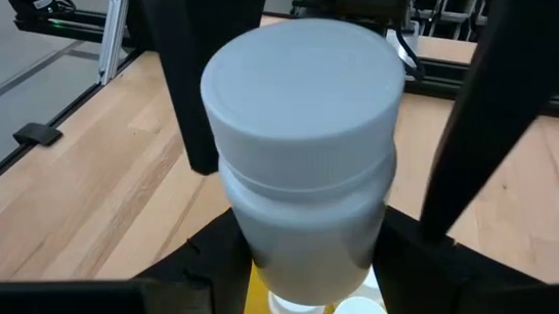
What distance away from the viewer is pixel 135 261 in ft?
0.988

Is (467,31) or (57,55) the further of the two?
(57,55)

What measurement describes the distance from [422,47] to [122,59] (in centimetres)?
49.0

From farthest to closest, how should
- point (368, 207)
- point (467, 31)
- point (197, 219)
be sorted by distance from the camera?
point (467, 31) → point (197, 219) → point (368, 207)

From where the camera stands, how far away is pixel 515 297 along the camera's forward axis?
47 mm

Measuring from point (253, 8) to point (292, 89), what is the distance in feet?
0.142

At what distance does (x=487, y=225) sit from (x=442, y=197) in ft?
1.041

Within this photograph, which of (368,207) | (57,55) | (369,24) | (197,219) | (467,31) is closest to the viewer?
(368,207)

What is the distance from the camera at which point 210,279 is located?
6.1 centimetres

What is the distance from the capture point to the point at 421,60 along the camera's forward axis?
0.491 m

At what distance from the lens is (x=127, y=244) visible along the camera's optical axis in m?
0.313

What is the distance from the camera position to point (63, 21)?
0.614 m

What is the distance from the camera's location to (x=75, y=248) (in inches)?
12.23

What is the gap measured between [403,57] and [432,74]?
0.048m

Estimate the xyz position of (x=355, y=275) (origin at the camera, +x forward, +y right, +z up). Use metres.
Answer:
(0.089, 0.020, -0.032)

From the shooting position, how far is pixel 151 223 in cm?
32.9

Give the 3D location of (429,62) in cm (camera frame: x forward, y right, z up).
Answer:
(48.6, 21.9, 13.8)

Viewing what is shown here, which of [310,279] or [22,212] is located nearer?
[310,279]

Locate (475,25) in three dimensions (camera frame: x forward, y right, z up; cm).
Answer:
(183.7, 108.5, 73.1)

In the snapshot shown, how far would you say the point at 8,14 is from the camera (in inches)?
102.49

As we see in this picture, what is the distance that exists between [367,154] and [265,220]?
0.080 feet

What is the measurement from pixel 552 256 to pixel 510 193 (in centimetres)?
7.1

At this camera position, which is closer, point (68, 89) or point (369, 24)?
point (369, 24)
